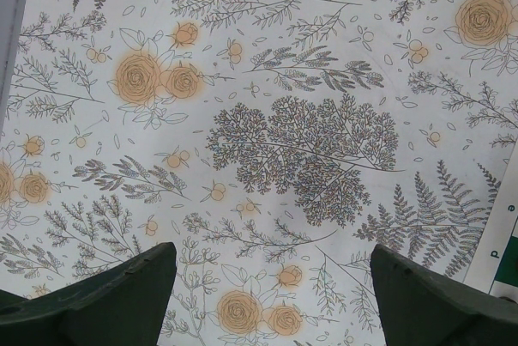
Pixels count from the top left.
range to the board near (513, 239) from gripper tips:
217 millimetres
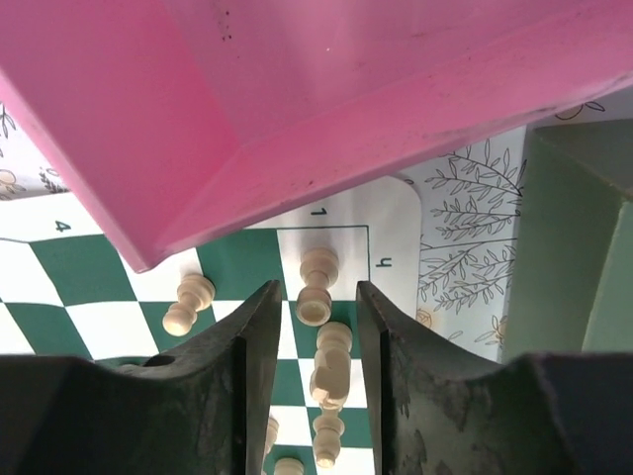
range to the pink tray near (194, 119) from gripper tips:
75 millimetres
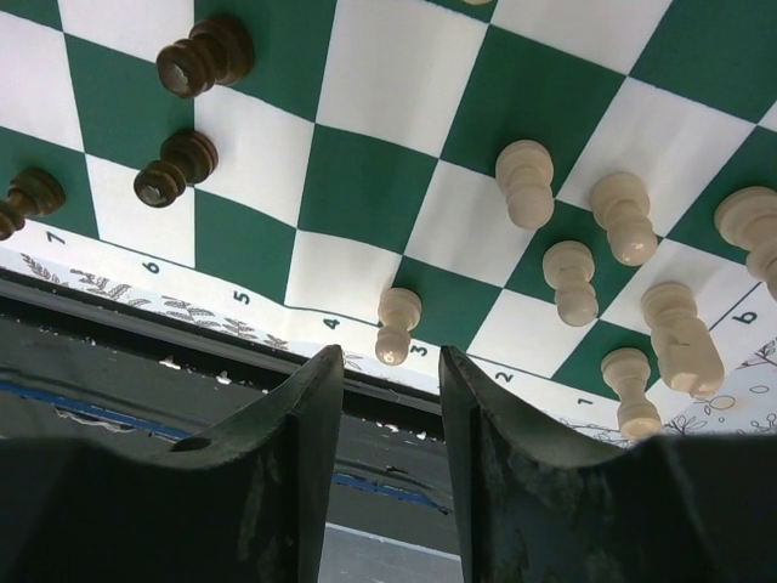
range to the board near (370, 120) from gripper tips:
71 millimetres
